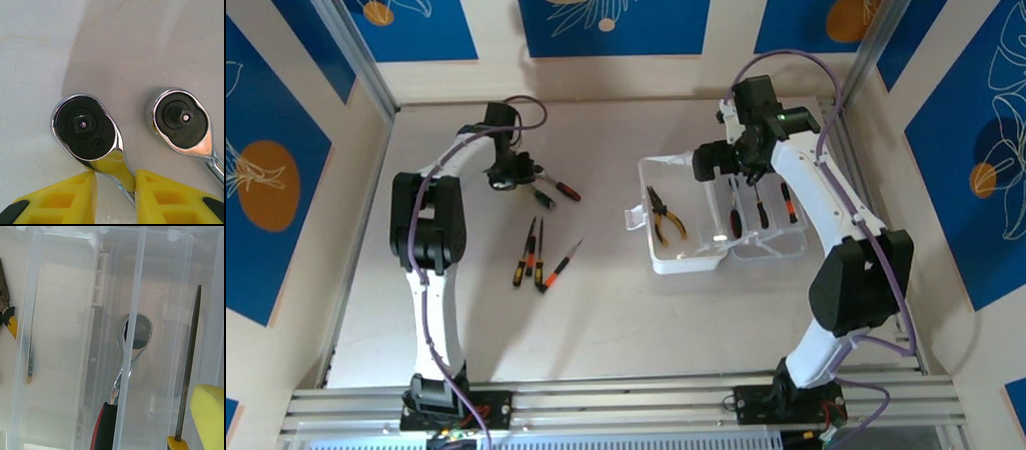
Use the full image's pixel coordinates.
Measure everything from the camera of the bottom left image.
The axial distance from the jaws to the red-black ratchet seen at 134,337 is 75 mm.
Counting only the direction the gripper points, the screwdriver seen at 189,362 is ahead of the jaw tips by 56 mm.
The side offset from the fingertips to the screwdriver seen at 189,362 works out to 76 mm right.
